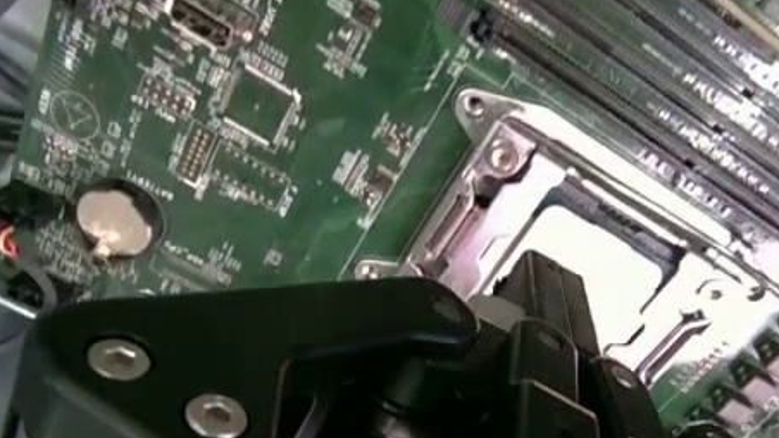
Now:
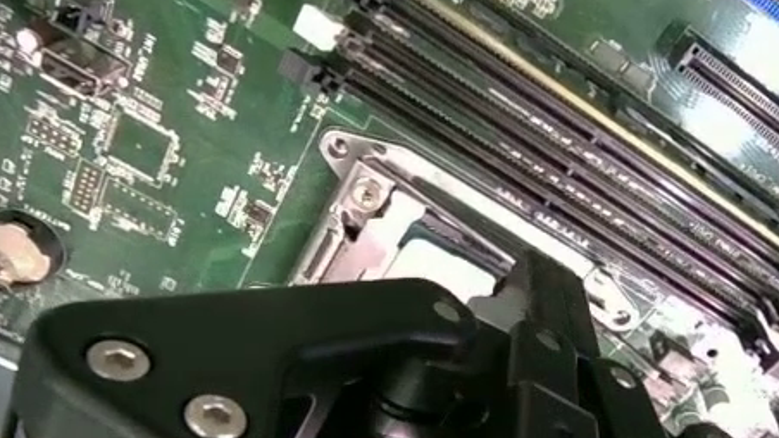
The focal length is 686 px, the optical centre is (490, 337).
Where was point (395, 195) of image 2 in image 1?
[535, 159]
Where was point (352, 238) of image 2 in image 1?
[483, 206]
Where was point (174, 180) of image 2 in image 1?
[292, 144]
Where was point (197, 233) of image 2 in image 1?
[311, 202]
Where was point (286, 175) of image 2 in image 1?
[414, 137]
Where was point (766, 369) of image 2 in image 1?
out of view
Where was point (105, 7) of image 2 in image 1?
out of view
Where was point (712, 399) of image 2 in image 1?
out of view
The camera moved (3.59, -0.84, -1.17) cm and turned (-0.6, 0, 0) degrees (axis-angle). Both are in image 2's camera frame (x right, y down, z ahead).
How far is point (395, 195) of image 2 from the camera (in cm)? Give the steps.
In image 1: (535, 159)
Lens distortion: small
Without the rotation = (535, 159) rotated by (0.6, 0, 0) degrees = (535, 151)
Parallax in x = 535 − 395 = 140 px
Pixels from centre = 535 − 490 = 45 px
Depth = (focal length × move right − pixels from centre × move ahead) ÷ parallax = (686 × 3.59 − 45 × (-1.17)) ÷ 140 = (2462.74 − (-52.65)) ÷ 140 = 2515.39 ÷ 140 = 18.0 cm
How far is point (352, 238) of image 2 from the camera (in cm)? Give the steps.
In image 1: (483, 206)
Lens distortion: small
Without the rotation = (483, 206) rotated by (0.6, 0, 0) degrees = (483, 199)
Parallax in x = 483 − 352 = 131 px
Pixels from centre = 483 − 490 = -7 px
Depth = (focal length × move right − pixels from centre × move ahead) ÷ parallax = (686 × 3.59 − (-7) × (-1.17)) ÷ 131 = (2462.74 − 8.19) ÷ 131 = 2454.55 ÷ 131 = 18.7 cm
